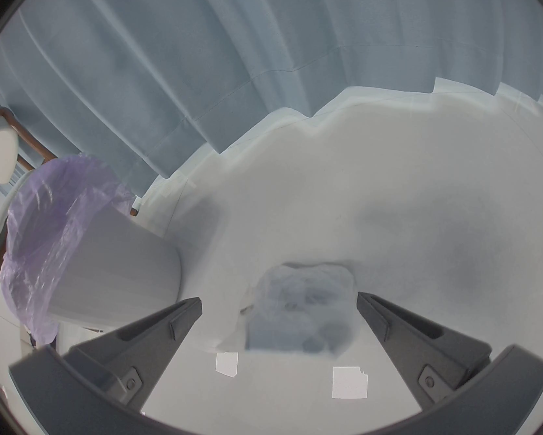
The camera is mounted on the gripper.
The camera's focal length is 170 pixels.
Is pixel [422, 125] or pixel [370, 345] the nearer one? pixel [370, 345]
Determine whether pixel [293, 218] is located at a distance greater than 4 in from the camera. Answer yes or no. yes
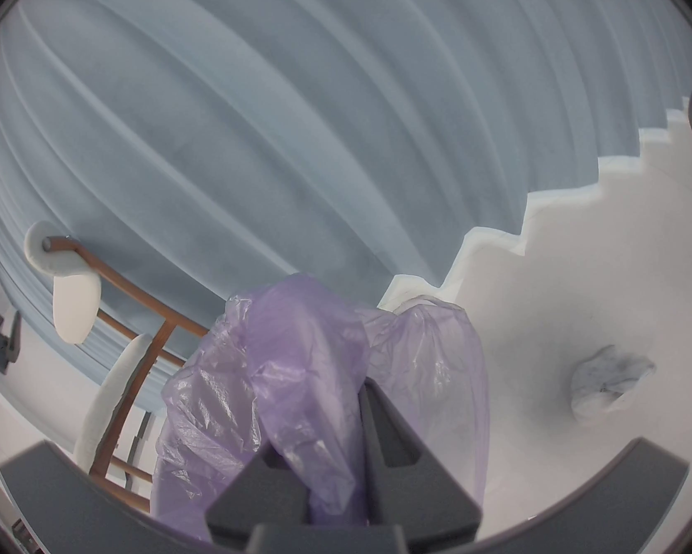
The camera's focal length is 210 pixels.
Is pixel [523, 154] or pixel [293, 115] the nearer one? pixel [293, 115]
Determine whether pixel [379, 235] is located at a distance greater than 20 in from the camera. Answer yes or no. no
